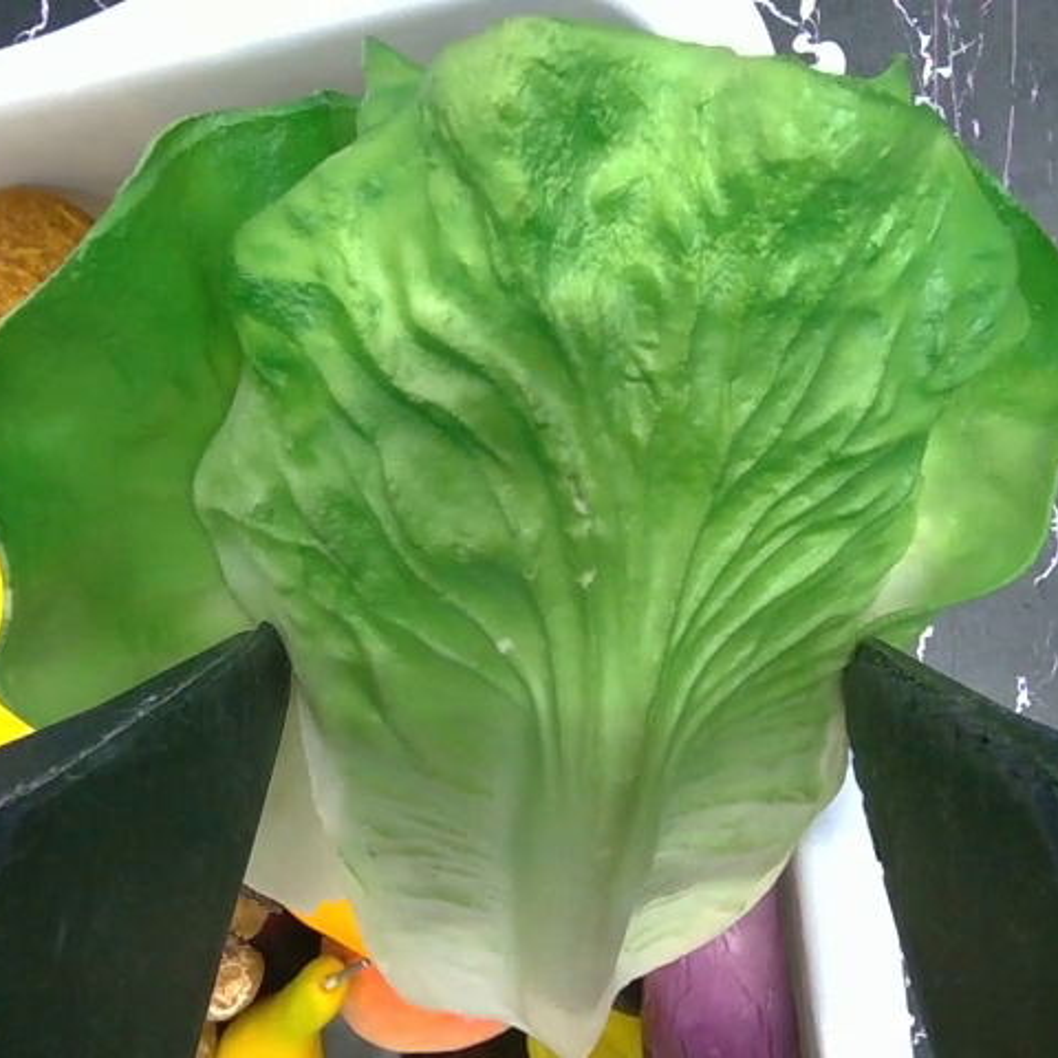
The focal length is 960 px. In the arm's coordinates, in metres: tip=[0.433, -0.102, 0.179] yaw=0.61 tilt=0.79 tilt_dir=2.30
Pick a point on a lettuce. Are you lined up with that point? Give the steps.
Lettuce: at (646, 325)
Where the gripper would land if lowered straight down: (561, 658)
Offset right in the picture ≈ 0.016 m
Offset up in the picture ≈ 0.046 m
Picture right, in the arm's axes = (cos(yaw), sin(yaw)) = (cos(0.61), sin(0.61)) = (0.820, 0.573)
Picture up, in the arm's axes = (-sin(yaw), cos(yaw)) = (-0.573, 0.820)
Move = offset right × picture right + offset up × picture up = 0.016 × (0.820, 0.573) + 0.046 × (-0.573, 0.820) = (-0.013, 0.047) m
Target = tip + move = (0.433, -0.102) + (-0.013, 0.047) = (0.420, -0.055) m
Distance to move = √((-0.013)² + 0.047²) = 0.049 m
Lined up (within 0.02 m)? 0.049 ≥ 0.02, so no
